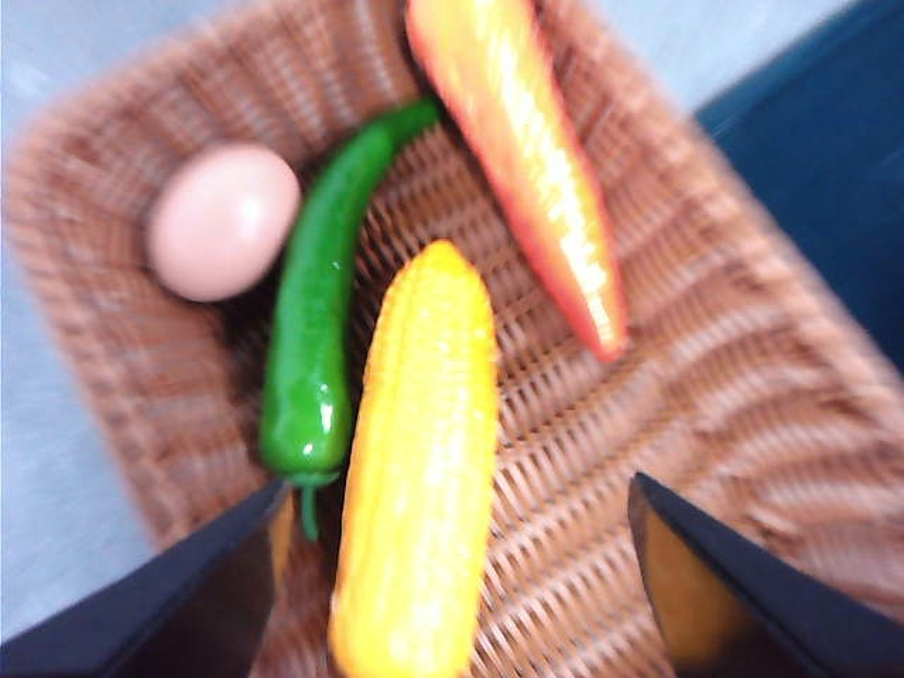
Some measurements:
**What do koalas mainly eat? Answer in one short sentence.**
Koalas mainly eat eucalyptus leaves.

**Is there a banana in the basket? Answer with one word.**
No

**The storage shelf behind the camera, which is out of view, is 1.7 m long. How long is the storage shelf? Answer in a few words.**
1.7 m long

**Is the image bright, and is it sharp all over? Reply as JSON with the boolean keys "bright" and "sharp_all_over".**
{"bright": true, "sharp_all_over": false}

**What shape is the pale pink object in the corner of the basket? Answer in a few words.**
Oval, like an egg

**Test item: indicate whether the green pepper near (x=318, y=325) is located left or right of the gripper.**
left

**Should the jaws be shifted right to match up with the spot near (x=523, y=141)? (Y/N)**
Y.

